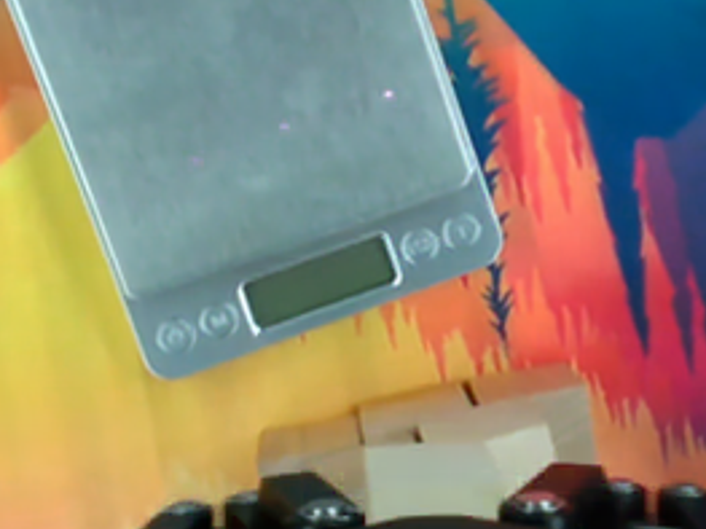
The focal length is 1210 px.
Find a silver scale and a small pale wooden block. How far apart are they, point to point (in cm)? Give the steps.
Silver scale: pixel (218, 4), depth ≈ 32.9 cm
Small pale wooden block: pixel (390, 417), depth ≈ 33.8 cm
Gap in the image plane ≈ 12.3 cm
Depth gap = 33.8 - 32.9 = 0.9 cm
Straight-line distance = √(gap in the image plane² + depth gap²) = √(12.3² + 0.9²) = 12.3 cm
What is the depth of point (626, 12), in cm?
35.4
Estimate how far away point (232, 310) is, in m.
0.340
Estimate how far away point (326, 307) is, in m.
0.343
